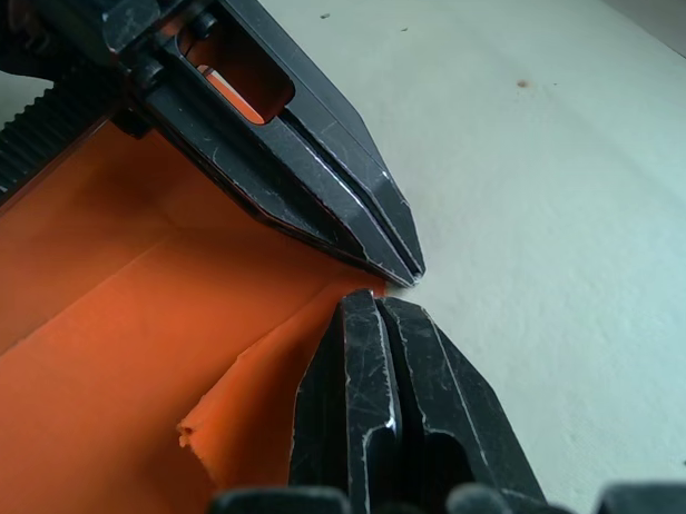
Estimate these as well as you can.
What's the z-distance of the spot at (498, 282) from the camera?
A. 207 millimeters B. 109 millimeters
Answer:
B. 109 millimeters
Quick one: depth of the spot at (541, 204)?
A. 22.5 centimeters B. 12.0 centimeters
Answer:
B. 12.0 centimeters
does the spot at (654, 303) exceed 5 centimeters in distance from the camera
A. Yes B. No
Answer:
A. Yes
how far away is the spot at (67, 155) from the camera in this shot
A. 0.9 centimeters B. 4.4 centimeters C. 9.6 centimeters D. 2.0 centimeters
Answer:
C. 9.6 centimeters
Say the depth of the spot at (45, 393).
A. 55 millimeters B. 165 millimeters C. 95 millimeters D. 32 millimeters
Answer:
C. 95 millimeters
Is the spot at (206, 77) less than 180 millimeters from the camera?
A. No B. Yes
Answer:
B. Yes
